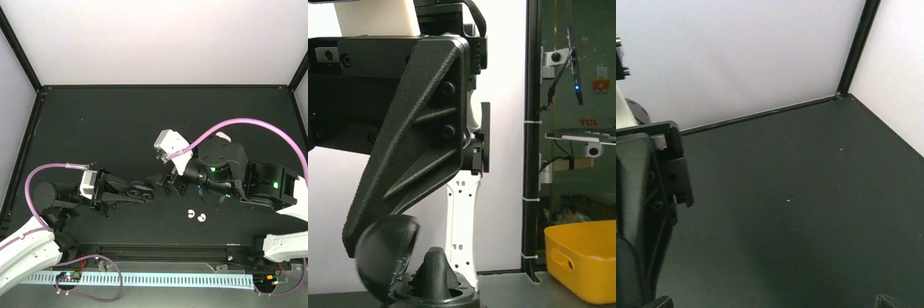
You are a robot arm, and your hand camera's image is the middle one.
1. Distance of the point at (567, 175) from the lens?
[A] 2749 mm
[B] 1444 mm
A
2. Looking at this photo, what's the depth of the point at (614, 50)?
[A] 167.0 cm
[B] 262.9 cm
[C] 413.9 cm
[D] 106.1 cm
B
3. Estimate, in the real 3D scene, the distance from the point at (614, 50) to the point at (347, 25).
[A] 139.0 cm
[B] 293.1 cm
B
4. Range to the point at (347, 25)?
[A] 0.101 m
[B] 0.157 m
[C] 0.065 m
B
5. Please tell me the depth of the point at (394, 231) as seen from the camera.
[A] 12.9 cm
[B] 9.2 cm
B
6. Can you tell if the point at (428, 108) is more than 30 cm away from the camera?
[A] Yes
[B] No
B
